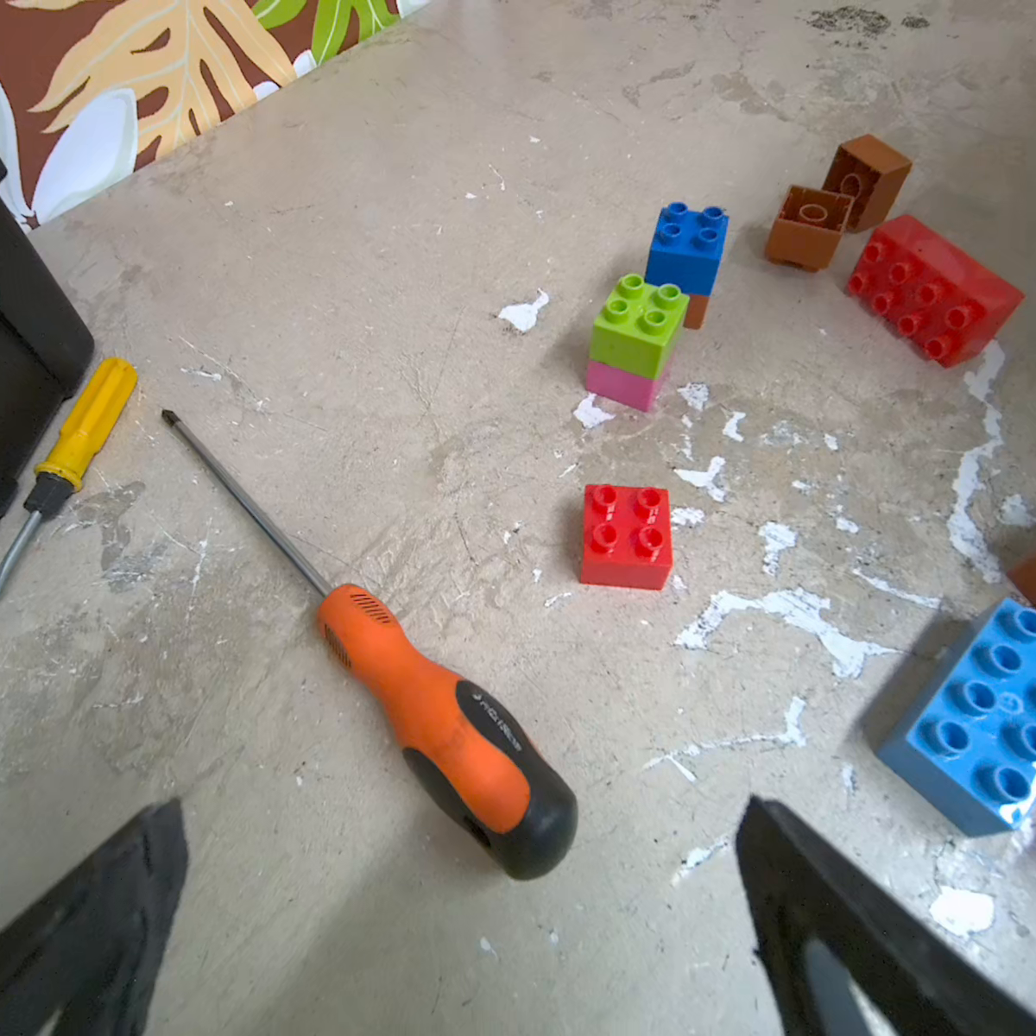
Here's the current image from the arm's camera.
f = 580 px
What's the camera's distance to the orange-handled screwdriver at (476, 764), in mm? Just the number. 165
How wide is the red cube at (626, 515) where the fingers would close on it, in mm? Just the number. 31
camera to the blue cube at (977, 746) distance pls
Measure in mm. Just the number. 169
